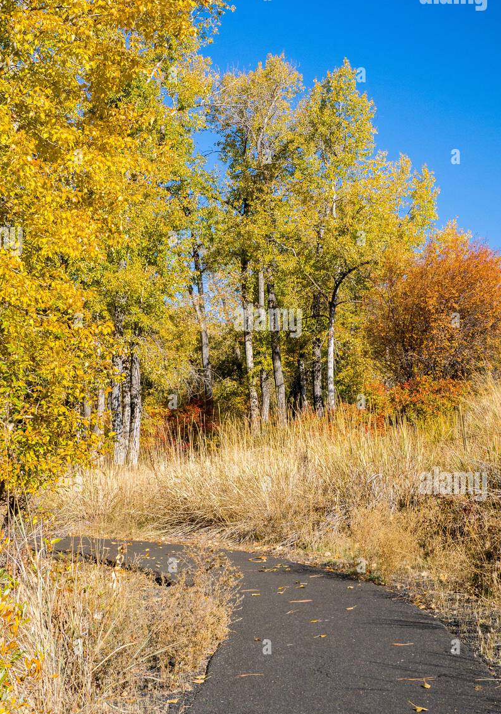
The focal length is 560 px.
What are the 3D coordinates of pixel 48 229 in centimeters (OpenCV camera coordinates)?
(-224, -142, 624)

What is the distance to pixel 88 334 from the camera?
615cm

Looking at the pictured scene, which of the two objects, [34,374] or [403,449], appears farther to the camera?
[403,449]

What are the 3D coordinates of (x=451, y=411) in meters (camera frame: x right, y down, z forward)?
(4.24, 1.16, 11.64)

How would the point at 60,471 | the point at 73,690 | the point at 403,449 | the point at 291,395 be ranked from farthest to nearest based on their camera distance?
the point at 291,395, the point at 403,449, the point at 60,471, the point at 73,690

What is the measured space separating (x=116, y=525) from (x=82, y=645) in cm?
664

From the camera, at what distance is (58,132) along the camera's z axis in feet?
21.0

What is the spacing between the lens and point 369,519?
7.80 meters

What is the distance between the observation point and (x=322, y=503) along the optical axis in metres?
9.12

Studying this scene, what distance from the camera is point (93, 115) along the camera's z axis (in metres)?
8.20

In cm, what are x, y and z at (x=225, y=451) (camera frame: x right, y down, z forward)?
(-50, 195, 1157)

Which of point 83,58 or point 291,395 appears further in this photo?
point 291,395

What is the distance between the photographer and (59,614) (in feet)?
15.2

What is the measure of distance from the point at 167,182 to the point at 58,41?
49.0 feet

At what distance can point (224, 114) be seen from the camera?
82.3 feet

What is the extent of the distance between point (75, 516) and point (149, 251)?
8.14m

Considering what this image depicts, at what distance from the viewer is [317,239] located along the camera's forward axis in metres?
22.3

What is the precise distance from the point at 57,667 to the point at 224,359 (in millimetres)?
28761

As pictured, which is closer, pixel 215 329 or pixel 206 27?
pixel 206 27

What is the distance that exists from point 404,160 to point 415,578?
27.6 m

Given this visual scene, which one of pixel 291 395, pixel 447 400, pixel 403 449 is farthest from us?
pixel 291 395

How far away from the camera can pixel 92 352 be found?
6384 millimetres

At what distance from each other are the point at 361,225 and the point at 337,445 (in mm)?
13106
